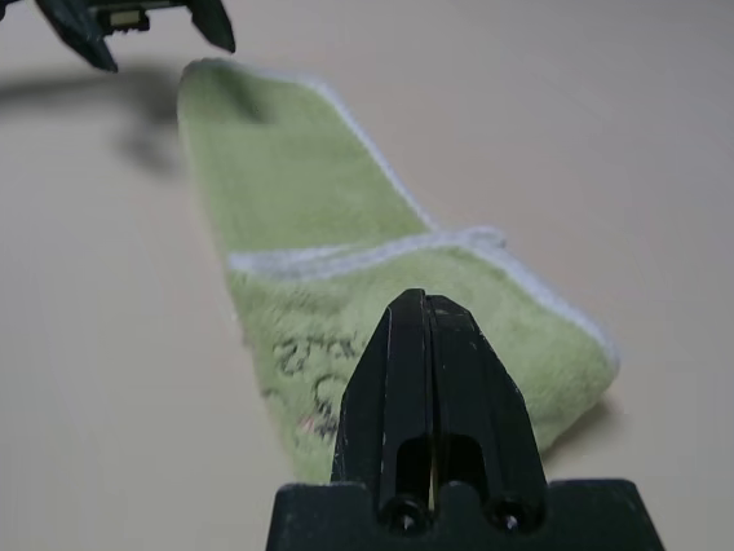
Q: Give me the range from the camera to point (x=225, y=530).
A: 17.9 cm
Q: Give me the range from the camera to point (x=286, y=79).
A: 43.9 cm
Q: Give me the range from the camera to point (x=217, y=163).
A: 33.4 cm
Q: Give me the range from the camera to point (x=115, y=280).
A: 26.0 cm
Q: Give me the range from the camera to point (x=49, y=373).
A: 21.7 cm
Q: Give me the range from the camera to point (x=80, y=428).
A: 20.1 cm
